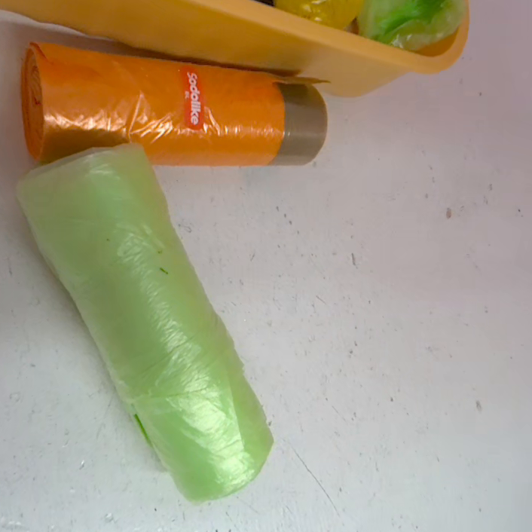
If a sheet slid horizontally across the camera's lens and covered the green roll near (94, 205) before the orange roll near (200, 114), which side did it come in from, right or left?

left

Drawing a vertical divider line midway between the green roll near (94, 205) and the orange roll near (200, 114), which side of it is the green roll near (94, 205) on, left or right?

left

